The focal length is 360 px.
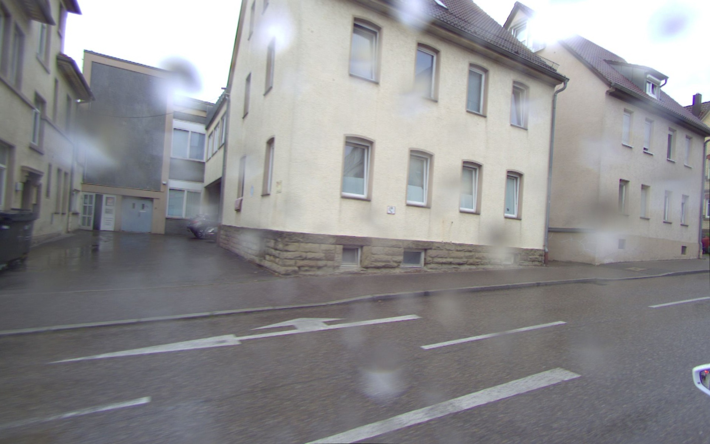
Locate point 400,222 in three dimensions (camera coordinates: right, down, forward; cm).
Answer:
(123, -7, 1046)

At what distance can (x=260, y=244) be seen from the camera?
1025 cm

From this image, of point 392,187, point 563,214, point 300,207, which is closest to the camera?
point 300,207

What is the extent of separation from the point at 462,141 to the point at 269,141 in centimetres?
601

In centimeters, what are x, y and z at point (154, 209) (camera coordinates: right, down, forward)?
(-1293, -90, 2318)

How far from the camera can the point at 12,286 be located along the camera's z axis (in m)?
6.61

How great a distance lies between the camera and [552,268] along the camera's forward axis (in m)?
12.2

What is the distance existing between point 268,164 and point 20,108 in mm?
8305

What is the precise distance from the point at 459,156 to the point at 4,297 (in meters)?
11.0

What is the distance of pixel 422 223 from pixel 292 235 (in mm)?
4035

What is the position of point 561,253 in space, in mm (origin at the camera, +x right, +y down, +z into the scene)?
(9199, 1251, 16409)

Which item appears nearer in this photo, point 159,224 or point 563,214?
point 563,214

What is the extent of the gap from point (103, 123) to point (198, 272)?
60.4 ft

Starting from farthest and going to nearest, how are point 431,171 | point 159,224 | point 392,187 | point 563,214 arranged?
1. point 159,224
2. point 563,214
3. point 431,171
4. point 392,187

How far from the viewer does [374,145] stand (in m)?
9.98

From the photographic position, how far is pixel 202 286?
7.36m

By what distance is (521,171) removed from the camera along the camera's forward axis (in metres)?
13.0

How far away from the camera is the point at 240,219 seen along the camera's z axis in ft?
42.0

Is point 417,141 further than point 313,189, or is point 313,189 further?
point 417,141

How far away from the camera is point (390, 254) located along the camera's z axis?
10348 millimetres

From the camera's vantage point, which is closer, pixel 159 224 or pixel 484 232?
pixel 484 232

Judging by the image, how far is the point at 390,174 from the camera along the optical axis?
10254 millimetres

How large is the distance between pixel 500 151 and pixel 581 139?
6246mm
